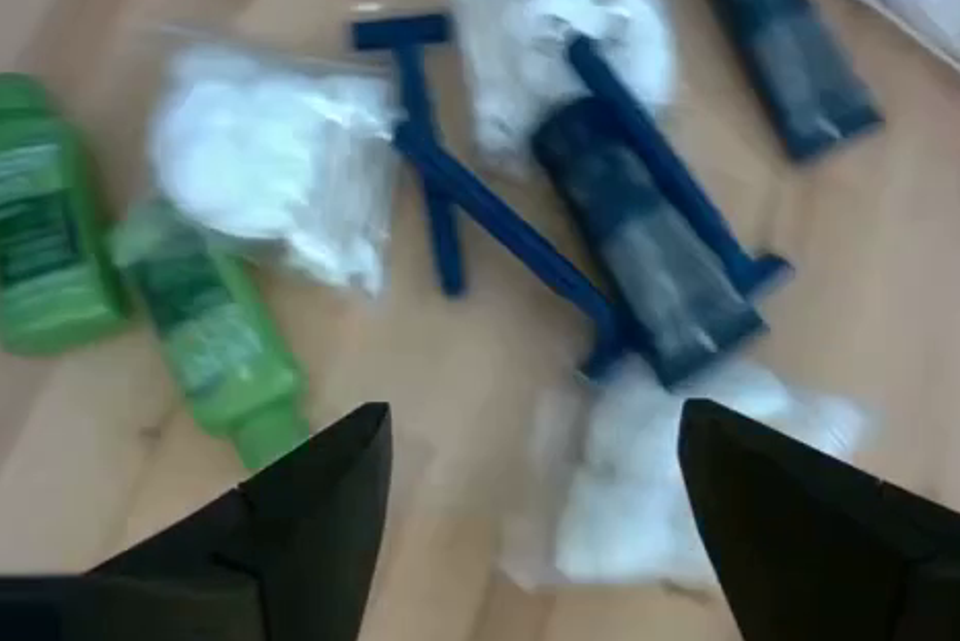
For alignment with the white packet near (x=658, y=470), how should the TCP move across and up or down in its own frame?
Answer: 4.3 centimeters right, then 6.0 centimeters down.
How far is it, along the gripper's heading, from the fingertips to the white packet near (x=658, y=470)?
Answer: 8.3 centimeters.
